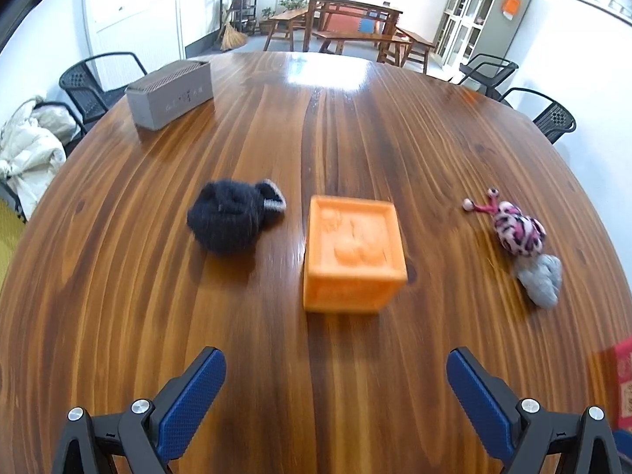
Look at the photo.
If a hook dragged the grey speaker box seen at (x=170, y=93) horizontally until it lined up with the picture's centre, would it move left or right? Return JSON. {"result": "right"}
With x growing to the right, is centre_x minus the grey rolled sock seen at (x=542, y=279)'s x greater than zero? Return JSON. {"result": "no"}
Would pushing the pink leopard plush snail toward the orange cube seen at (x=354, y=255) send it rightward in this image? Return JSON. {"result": "no"}
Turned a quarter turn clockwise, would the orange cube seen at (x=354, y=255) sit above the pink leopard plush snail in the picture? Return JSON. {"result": "yes"}
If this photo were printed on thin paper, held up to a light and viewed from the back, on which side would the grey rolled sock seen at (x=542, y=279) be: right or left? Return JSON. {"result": "left"}
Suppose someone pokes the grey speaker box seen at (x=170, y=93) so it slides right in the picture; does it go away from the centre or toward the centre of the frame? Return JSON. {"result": "toward the centre"}
